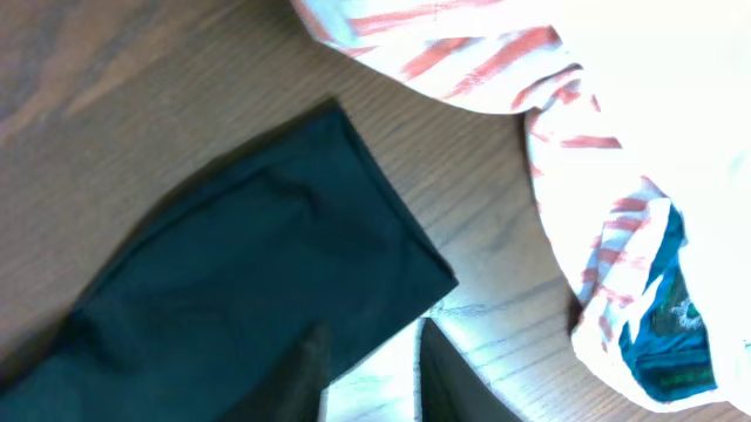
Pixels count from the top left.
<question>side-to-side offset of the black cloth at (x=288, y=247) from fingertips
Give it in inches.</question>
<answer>1.8 in left.</answer>
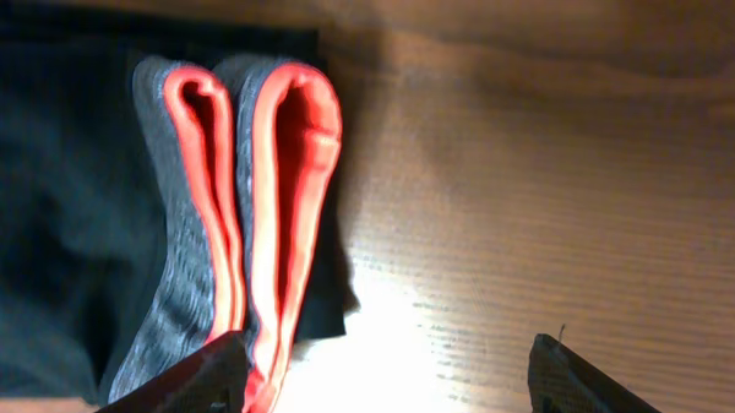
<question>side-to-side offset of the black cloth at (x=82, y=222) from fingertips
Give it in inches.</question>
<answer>5.9 in left.</answer>
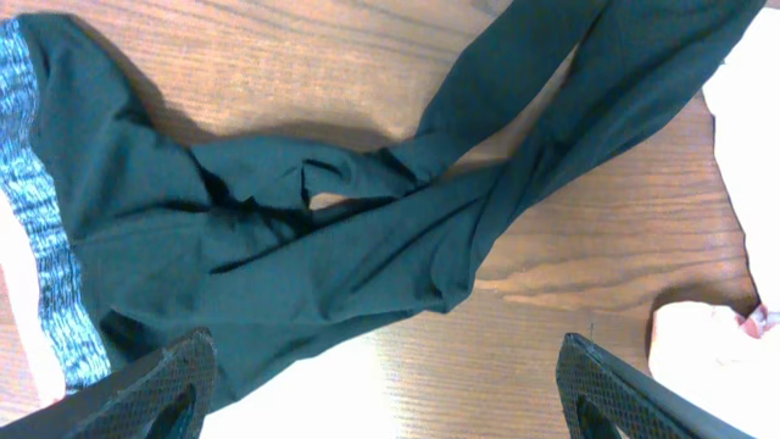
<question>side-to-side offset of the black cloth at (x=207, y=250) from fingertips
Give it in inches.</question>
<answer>5.2 in left.</answer>
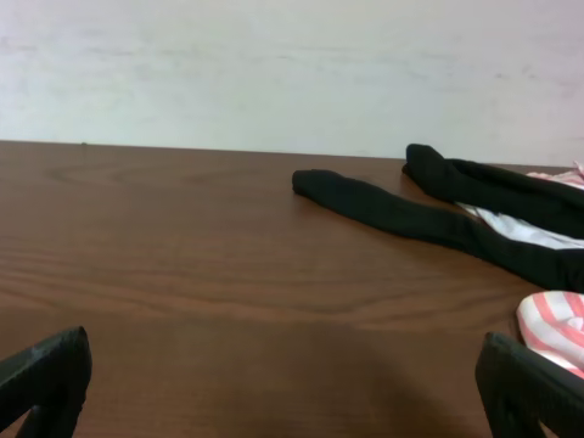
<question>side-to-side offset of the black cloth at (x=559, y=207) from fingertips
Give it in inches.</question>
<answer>10.8 in right.</answer>
